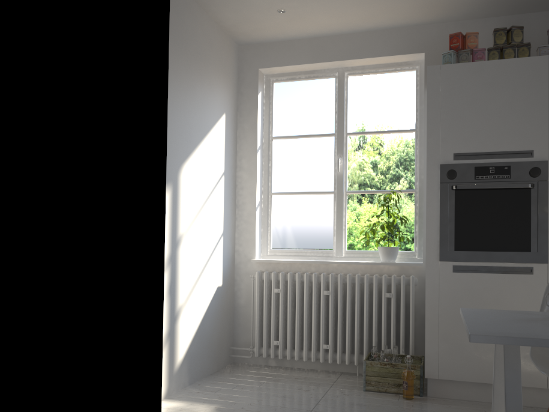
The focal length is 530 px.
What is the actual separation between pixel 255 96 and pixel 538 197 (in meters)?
2.23

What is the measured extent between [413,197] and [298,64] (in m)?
8.75

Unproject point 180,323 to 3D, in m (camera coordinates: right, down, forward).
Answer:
(-0.60, 0.75, 3.37)

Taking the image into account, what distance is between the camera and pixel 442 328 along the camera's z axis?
3.30 metres

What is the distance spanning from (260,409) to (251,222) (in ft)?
5.43

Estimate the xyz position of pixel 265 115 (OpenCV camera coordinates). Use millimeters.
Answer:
(-76, -755, 4475)

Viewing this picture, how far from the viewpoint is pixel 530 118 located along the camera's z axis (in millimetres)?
3256

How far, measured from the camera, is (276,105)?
4489 mm

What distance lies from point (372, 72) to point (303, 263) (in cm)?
159

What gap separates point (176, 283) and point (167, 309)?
0.18 metres

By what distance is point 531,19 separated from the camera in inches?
149

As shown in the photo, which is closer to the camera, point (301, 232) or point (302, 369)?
point (302, 369)

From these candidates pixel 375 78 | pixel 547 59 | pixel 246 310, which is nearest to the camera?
pixel 547 59

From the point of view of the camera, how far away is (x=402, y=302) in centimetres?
373

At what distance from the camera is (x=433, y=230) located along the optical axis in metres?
3.36

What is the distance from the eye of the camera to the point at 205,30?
3807 millimetres

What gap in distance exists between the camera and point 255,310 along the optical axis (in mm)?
4200

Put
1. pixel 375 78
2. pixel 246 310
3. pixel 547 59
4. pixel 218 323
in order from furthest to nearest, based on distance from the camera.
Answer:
1. pixel 375 78
2. pixel 246 310
3. pixel 218 323
4. pixel 547 59

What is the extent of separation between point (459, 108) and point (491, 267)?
1003 mm

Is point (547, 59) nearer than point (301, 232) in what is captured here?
Yes

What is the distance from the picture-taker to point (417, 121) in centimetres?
412

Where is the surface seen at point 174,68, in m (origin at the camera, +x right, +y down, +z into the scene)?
(-0.62, -0.86, 3.35)

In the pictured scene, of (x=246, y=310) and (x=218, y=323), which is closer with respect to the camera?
(x=218, y=323)
